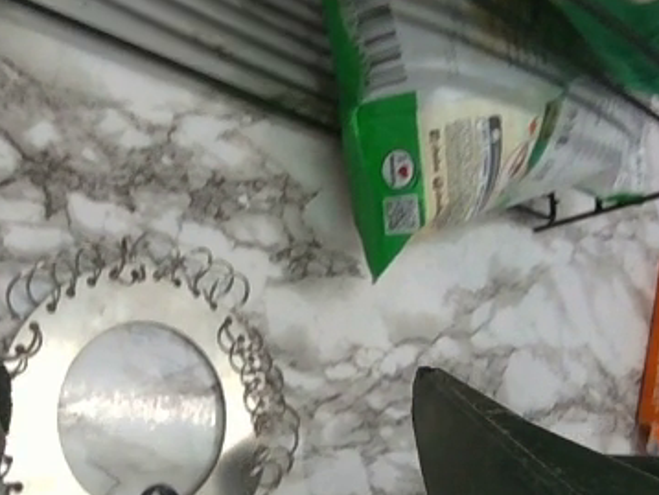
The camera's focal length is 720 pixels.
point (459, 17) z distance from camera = 37.8 cm
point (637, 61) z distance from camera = 36.2 cm
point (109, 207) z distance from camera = 32.9 cm
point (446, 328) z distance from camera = 47.6 cm
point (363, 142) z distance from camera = 38.7 cm
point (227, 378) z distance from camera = 35.3 cm
